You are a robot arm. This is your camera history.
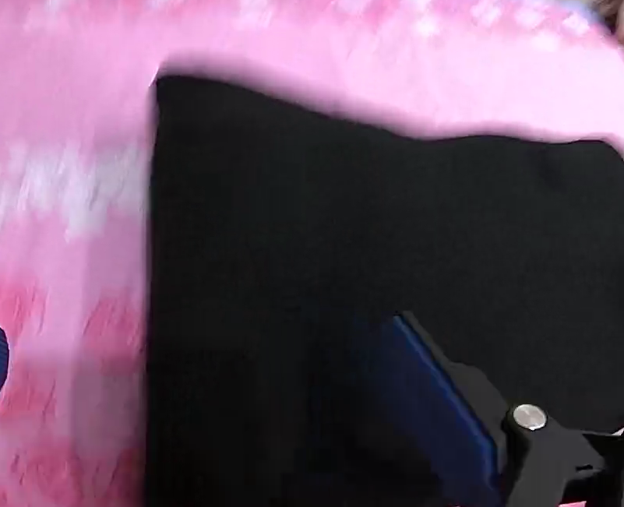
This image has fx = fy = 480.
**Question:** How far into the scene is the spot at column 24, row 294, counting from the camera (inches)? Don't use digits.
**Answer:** Eight inches.

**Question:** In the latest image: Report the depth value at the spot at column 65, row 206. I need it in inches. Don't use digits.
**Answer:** Nine inches.

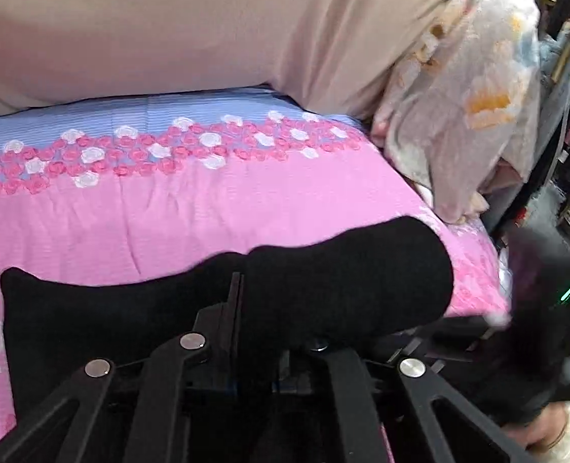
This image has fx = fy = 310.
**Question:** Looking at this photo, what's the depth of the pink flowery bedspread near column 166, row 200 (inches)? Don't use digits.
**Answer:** Fifteen inches.

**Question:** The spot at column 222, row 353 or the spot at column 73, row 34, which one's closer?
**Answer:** The spot at column 222, row 353.

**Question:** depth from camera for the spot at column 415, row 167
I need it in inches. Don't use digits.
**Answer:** Twenty-five inches.

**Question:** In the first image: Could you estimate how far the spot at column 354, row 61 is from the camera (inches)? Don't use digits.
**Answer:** Fifteen inches.

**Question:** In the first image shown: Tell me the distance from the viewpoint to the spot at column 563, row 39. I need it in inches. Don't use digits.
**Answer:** Twenty-one inches.

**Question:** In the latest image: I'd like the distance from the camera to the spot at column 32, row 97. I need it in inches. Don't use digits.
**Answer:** Fourteen inches.

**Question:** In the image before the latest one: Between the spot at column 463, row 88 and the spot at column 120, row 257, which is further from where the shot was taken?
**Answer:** The spot at column 463, row 88.

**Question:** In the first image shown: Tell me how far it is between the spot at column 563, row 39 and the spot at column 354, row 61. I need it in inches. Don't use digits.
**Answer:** Fifteen inches.

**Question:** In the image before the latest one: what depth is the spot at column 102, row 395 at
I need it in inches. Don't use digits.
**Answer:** Seven inches.

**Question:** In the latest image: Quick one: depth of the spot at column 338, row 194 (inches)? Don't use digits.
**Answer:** Twenty inches.

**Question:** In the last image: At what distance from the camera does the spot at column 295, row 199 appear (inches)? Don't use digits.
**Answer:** Nineteen inches.

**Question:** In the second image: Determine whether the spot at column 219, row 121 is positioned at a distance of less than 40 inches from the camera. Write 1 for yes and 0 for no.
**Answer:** 1

